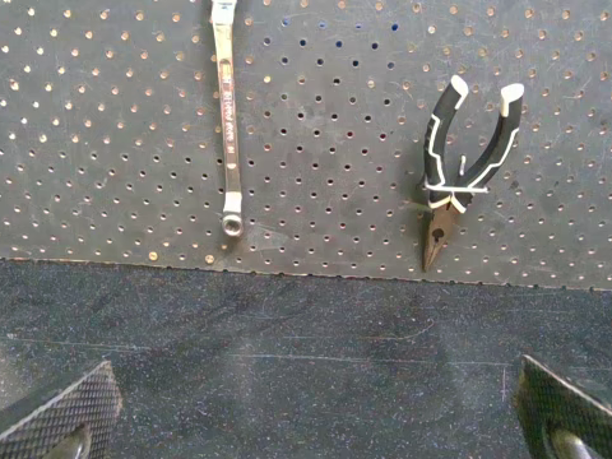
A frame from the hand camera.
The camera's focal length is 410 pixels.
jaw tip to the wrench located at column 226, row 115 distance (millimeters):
252
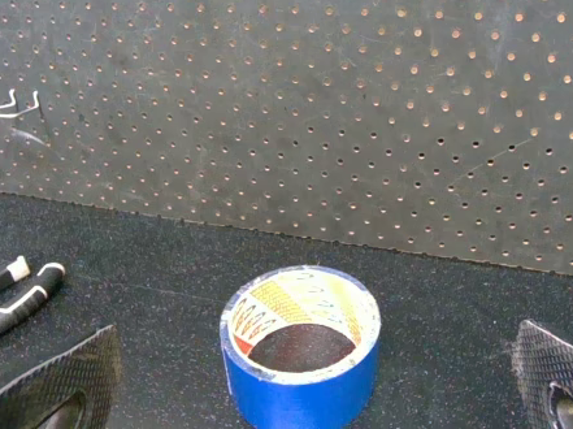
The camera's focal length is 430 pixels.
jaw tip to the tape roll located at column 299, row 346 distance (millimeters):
201
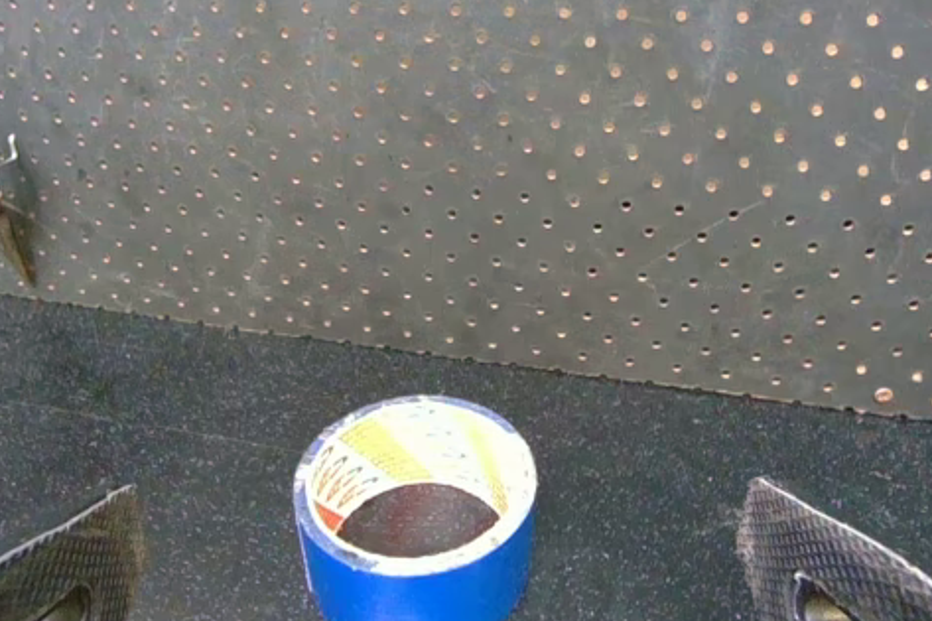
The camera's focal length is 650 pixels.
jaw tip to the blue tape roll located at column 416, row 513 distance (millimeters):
203
